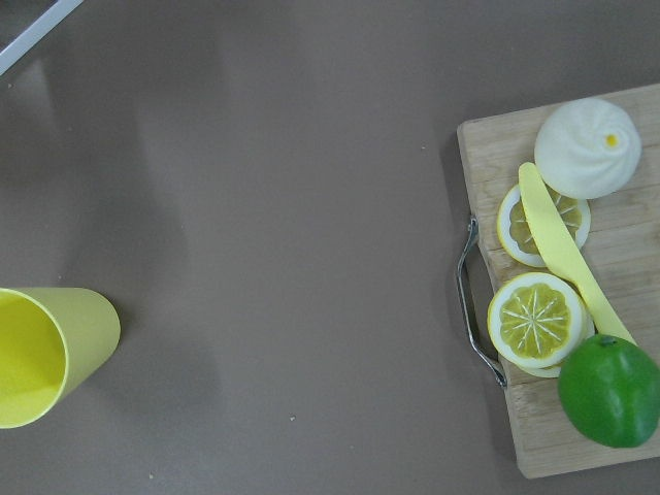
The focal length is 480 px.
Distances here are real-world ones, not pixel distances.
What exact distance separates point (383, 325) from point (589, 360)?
0.125 metres

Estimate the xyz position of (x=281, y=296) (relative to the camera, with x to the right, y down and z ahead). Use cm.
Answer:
(-3.4, 3.2, 33.2)

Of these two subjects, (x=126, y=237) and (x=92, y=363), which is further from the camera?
(x=126, y=237)

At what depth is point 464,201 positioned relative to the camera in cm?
32.5

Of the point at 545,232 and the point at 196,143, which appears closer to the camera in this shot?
the point at 545,232

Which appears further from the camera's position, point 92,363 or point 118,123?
point 118,123

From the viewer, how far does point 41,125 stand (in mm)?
335

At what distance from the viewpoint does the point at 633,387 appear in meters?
0.260

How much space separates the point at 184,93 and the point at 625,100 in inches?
11.43

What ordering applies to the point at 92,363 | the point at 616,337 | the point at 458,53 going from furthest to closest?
the point at 458,53
the point at 92,363
the point at 616,337

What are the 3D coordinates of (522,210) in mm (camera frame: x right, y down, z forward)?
(121, -25, 304)

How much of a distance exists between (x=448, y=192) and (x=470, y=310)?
8.2 centimetres

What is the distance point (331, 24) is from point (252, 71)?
0.063 metres

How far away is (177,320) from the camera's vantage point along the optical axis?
0.335 metres

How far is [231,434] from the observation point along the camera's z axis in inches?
13.23

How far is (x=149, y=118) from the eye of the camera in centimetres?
33.2

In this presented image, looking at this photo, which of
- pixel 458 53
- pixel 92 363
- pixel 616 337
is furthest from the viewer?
pixel 458 53

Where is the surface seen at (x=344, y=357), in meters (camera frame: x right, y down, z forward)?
(0.010, 0.074, 0.331)

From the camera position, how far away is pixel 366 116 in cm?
32.6

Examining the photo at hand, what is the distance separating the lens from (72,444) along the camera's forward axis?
341mm

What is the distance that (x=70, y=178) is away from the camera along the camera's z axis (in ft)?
1.099

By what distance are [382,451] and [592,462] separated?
0.450ft

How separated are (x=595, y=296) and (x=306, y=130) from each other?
8.47 inches
